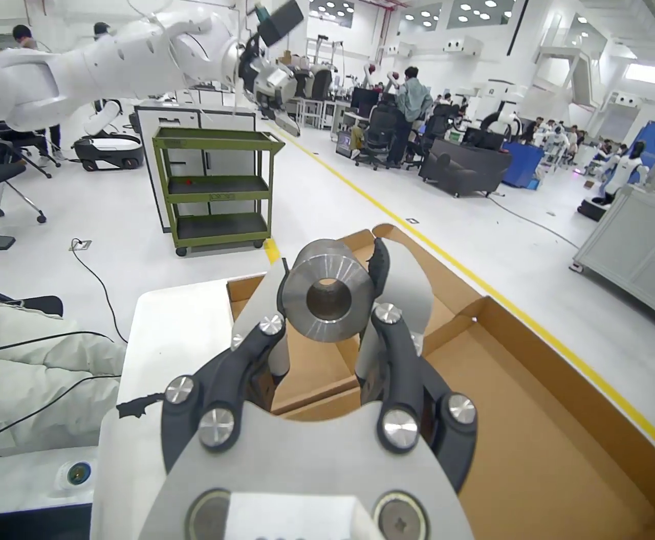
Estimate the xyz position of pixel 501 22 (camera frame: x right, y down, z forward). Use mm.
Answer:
(3651, -4806, 4372)

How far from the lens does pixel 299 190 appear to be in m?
2.77

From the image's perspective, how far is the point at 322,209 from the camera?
8.017 feet

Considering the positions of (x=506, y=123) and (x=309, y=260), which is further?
(x=506, y=123)

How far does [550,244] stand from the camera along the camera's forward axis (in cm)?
255.6

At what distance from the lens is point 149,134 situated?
1464 millimetres

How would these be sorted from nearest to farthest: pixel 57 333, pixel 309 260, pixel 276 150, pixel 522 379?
pixel 309 260
pixel 522 379
pixel 57 333
pixel 276 150

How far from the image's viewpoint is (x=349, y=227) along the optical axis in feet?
7.28

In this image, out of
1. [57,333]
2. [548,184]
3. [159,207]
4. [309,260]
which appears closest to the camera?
[309,260]

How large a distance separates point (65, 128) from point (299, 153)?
3684mm

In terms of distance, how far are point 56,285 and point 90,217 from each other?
32.92 inches

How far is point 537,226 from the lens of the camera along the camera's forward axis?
2.91 m

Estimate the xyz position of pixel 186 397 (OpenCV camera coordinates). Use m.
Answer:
(-0.038, 0.039, 0.068)

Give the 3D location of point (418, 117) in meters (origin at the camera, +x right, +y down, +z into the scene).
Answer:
(1.423, -2.086, 3.469)

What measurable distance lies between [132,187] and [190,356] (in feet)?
8.67

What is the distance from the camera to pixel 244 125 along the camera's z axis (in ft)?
5.22

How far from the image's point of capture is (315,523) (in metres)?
0.04

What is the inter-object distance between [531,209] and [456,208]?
55.00 inches

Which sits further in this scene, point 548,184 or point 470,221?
point 548,184

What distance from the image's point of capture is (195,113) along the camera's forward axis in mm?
1478

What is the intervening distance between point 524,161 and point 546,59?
2483 millimetres

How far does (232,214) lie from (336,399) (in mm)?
1765

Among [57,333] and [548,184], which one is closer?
[57,333]
